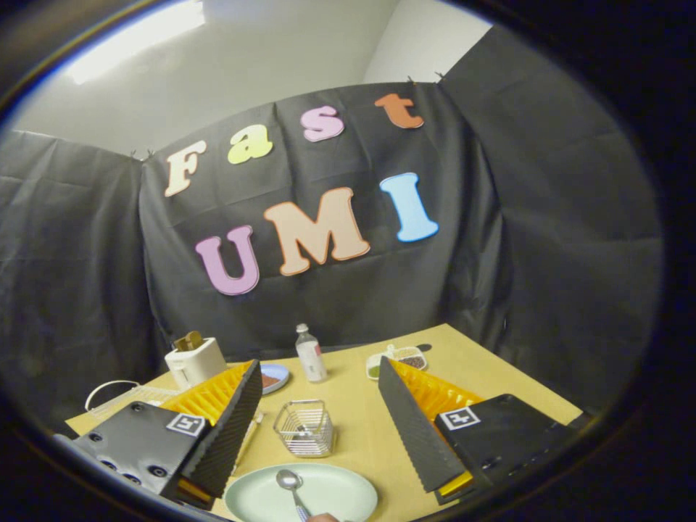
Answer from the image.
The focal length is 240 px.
<question>Compute the depth of the table at [361, 427] in camera coordinates. Measure in centimeters.</question>
<answer>~34.5 cm</answer>
<question>Checking: how far is the surface at [494, 225] from my camera right now in centimeters?</question>
<answer>~84.7 cm</answer>
<question>Of the two, the surface at [283, 176] and the surface at [410, 433], which one is farther back?</question>
<answer>The surface at [283, 176]</answer>
<question>I'd like the distance from the camera to the surface at [216, 162]. Measure in centimeters.</question>
<answer>~96.6 cm</answer>
<question>Let me know the depth of the surface at [371, 128]. Measure in centimeters.</question>
<answer>~95.0 cm</answer>
<question>Looking at this photo, what's the depth of the surface at [212, 370] in centimeters?</question>
<answer>~56.6 cm</answer>
<question>camera to the surface at [496, 340] distance pls
Measure in centimeters.</question>
<answer>~82.2 cm</answer>
